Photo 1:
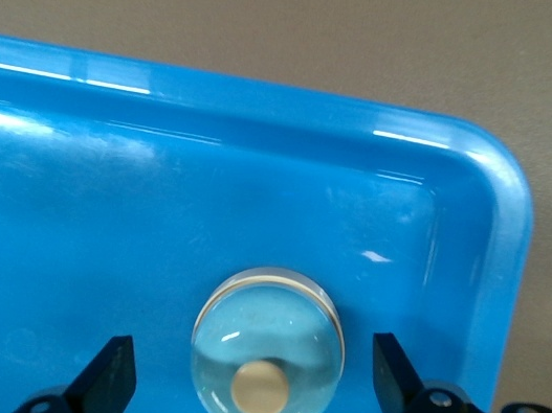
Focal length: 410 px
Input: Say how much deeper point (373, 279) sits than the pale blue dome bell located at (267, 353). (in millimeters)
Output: 32 millimeters
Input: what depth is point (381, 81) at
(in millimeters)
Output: 170 millimeters
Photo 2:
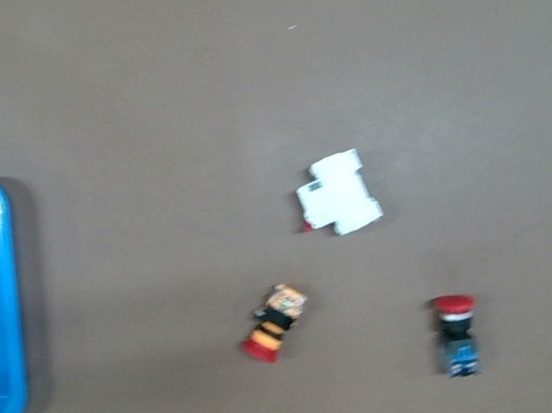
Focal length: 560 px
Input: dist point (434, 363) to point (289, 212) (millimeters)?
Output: 223 millimeters
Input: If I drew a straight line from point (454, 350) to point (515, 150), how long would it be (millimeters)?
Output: 217 millimeters
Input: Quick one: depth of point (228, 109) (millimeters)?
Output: 584 millimeters
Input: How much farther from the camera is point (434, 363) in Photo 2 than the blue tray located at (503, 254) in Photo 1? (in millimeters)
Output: 440 millimeters
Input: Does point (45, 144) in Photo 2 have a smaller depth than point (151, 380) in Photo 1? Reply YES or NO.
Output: NO
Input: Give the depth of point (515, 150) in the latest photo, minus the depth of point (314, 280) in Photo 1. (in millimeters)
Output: 404 millimeters
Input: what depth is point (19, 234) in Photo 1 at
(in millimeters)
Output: 185 millimeters
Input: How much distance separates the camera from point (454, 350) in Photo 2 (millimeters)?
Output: 550 millimeters
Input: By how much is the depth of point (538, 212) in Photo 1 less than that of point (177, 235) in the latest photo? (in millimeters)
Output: 415 millimeters
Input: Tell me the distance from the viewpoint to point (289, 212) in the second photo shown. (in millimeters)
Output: 584 millimeters
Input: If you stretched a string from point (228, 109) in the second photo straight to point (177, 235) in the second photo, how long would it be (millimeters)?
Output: 142 millimeters
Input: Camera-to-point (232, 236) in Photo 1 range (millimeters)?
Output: 178 millimeters
